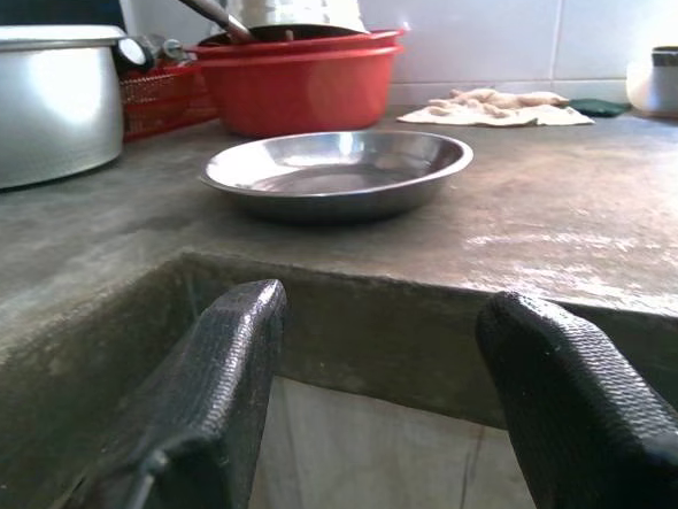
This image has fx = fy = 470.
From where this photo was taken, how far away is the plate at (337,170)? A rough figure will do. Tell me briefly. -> The camera is 386 millimetres from the plate at (337,170).
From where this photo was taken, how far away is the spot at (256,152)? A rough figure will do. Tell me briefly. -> The camera is 374 millimetres from the spot at (256,152).
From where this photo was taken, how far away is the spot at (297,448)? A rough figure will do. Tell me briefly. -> The camera is 346 millimetres from the spot at (297,448).
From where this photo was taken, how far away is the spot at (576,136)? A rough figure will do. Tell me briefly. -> The camera is 483 millimetres from the spot at (576,136).
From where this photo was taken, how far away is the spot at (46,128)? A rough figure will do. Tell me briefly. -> The camera is 412 millimetres from the spot at (46,128).
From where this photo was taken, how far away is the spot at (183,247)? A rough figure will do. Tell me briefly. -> The camera is 274 millimetres from the spot at (183,247).
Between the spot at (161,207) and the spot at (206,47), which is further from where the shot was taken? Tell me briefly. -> The farther one is the spot at (206,47).
